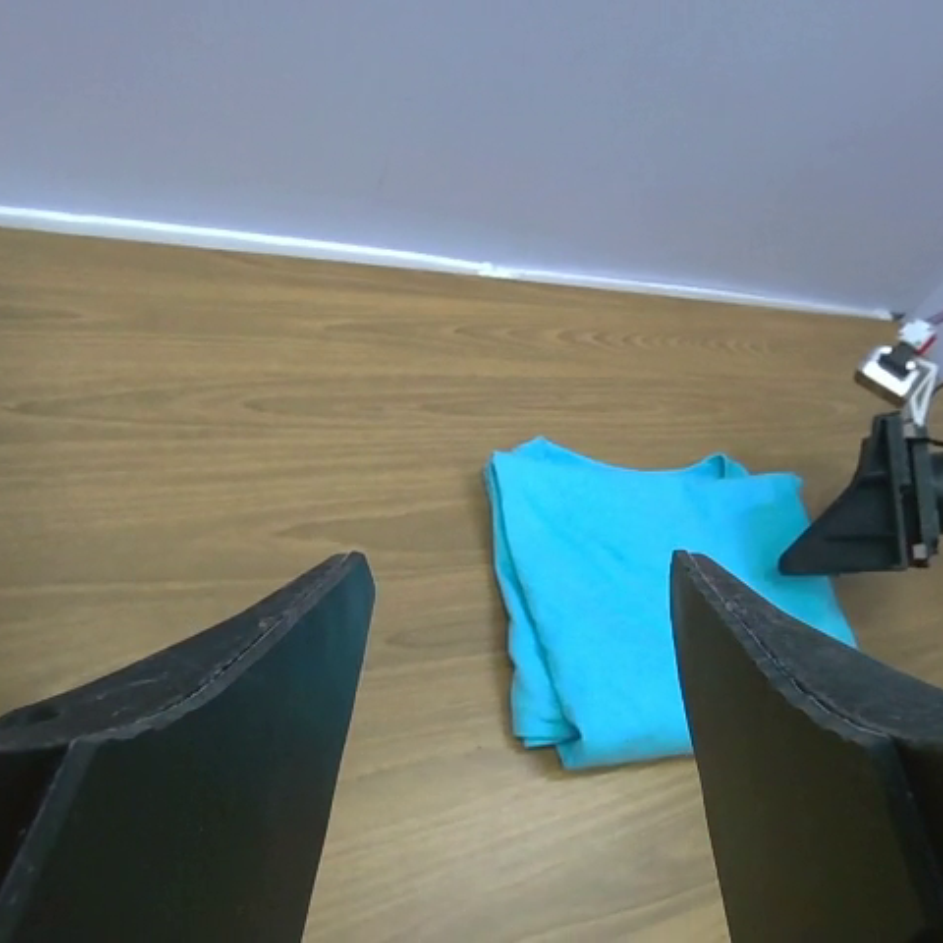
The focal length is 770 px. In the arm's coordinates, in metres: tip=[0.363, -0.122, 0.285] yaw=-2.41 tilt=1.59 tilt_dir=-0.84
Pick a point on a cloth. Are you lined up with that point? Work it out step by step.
Cloth: pixel (590, 531)
Going straight down, the gripper lands at: (303, 881)
Gap right in the picture ≈ 0.139 m
Gap up in the picture ≈ 0.214 m
Picture right, in the arm's axes = (cos(yaw), sin(yaw)) = (cos(-2.41), sin(-2.41)) = (-0.744, -0.668)
Picture up, in the arm's axes = (-sin(yaw), cos(yaw)) = (0.668, -0.744)
Move = gap right · picture right + gap up · picture up = 0.139 · (-0.744, -0.668) + 0.214 · (0.668, -0.744) = (0.040, -0.252) m
Goal = tip + move = (0.363, -0.122) + (0.040, -0.252) = (0.403, -0.374) m
Length of the move = √(0.040² + (-0.252)²) = 0.255 m
Lined up (within 0.02 m)? 0.255 ≥ 0.02, so no
